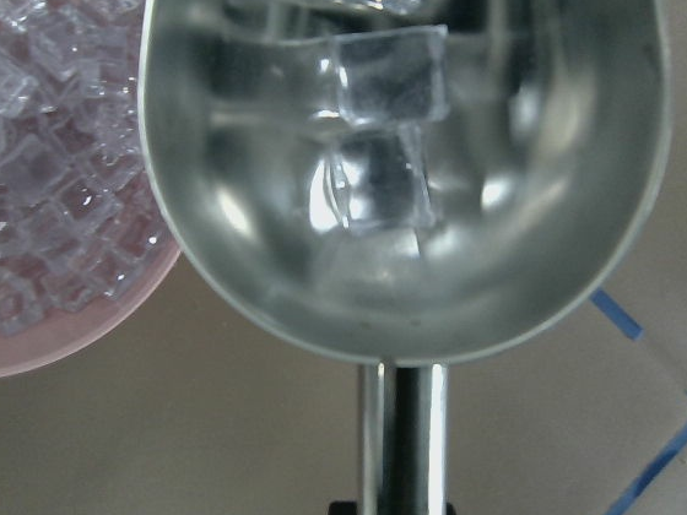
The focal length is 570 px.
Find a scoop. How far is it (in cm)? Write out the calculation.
Pixel: (406, 136)
Edge pixels: (174, 231), (636, 231)
Apparent span = 636 − 174 = 462 px
Actual span ≈ 8.3 cm
Distance from the camera = focal length × actual span / apparent span = 570 × 8.3 / 462 = 10.2 cm
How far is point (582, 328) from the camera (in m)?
0.350
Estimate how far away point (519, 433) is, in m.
0.352
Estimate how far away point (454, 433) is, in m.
0.347
